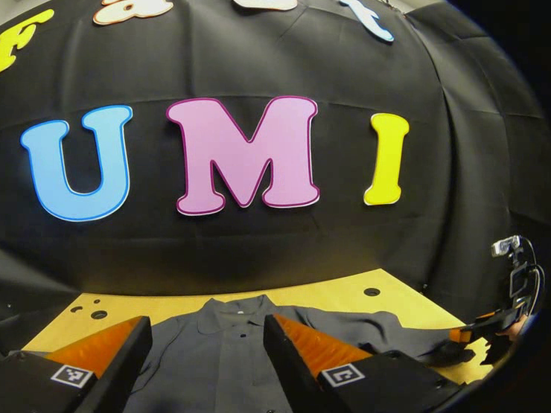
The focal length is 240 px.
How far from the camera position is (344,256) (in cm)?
74.8

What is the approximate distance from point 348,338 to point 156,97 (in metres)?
0.802

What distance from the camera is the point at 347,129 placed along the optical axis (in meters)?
0.631

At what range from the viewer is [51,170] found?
1.305ft

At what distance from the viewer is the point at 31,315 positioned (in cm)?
42.3

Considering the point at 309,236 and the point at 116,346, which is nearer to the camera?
the point at 116,346

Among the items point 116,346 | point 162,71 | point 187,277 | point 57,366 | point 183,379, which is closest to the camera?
point 57,366

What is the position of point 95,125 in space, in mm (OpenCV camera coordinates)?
(-416, -236, 423)

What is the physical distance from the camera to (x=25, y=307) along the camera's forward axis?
1.351 ft

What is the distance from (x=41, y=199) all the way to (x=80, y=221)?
14.3cm

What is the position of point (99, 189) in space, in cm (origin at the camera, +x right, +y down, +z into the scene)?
(-42.0, -5.2, 46.0)

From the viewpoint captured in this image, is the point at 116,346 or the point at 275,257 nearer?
the point at 116,346

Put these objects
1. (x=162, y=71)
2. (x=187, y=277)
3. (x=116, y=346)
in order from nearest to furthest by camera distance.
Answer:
(x=116, y=346)
(x=162, y=71)
(x=187, y=277)

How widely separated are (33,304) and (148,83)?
0.932 metres

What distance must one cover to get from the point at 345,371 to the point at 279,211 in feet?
1.830

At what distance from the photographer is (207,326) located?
1.686 feet

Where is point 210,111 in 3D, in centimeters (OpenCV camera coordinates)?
(-14.0, -25.8, 50.7)

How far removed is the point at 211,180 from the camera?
54.6cm

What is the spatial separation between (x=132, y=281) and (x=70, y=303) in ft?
0.996

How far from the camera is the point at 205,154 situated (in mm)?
525

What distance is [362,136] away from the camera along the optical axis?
65.2cm

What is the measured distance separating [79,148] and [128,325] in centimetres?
55.9

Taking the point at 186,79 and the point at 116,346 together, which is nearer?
the point at 116,346
